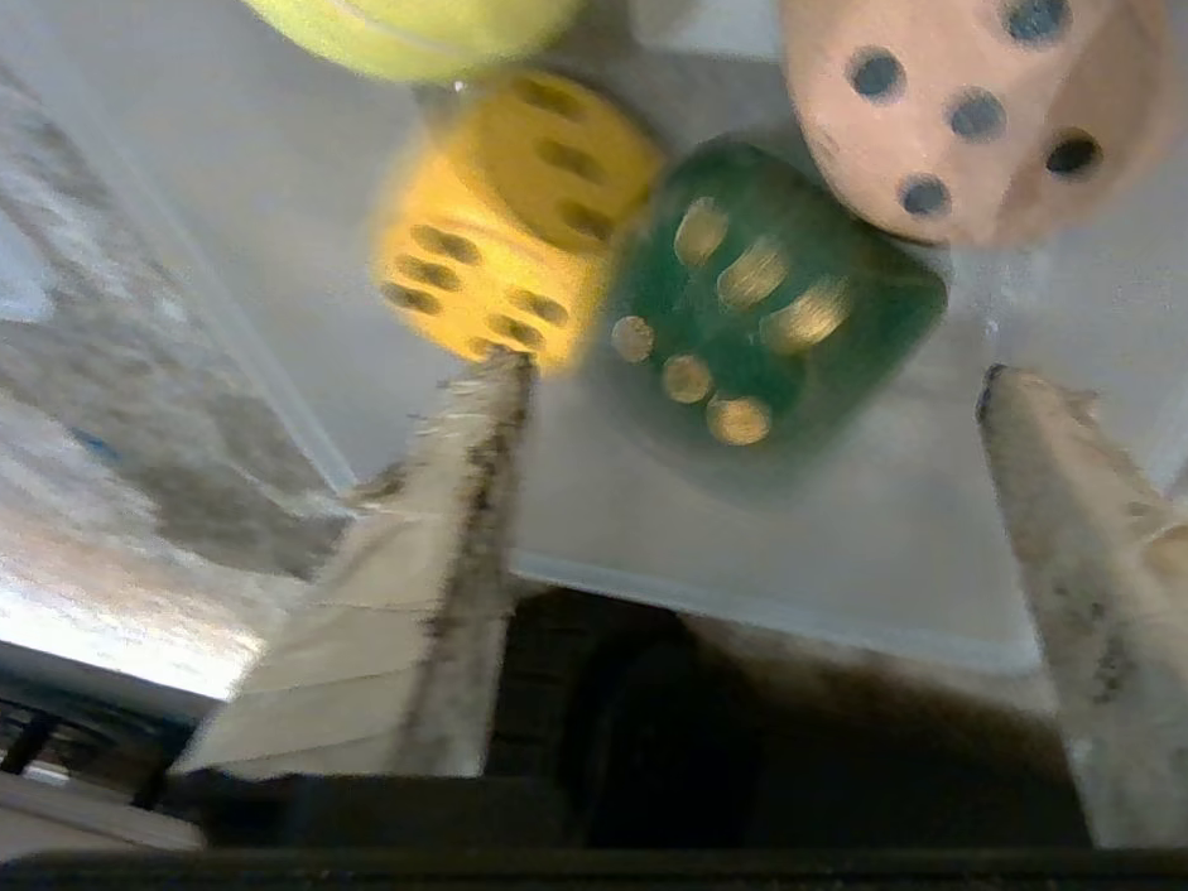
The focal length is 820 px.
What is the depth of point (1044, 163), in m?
0.117
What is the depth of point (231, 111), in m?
0.223
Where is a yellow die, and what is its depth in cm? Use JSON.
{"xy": [511, 217], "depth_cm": 15.0}
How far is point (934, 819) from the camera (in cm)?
35.4
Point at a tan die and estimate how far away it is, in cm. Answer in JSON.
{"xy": [971, 104], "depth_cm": 11.3}
